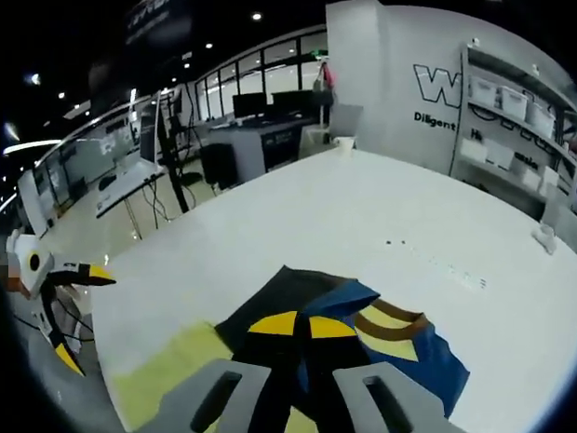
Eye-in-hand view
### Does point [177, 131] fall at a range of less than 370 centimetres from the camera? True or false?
True.

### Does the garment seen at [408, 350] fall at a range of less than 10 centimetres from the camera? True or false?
False.

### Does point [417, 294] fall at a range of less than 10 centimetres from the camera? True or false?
False.

